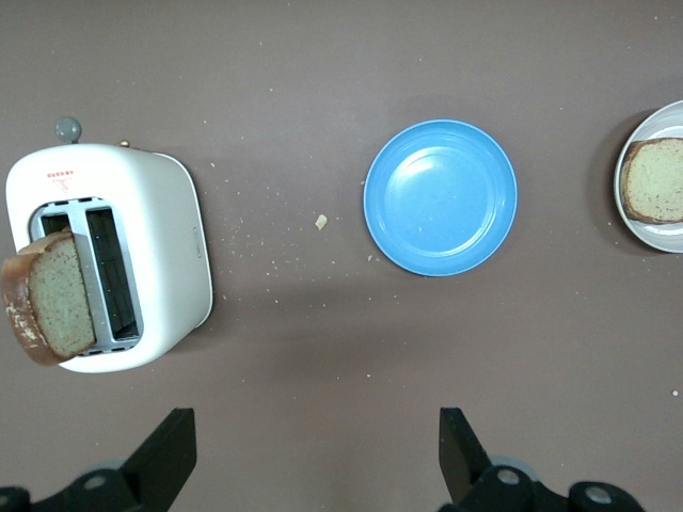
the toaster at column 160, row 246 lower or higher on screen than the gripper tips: Higher
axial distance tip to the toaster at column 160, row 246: 9.7 in
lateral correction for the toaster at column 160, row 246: Left
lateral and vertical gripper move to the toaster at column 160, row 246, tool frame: Left 6.8 in and up 2.1 in
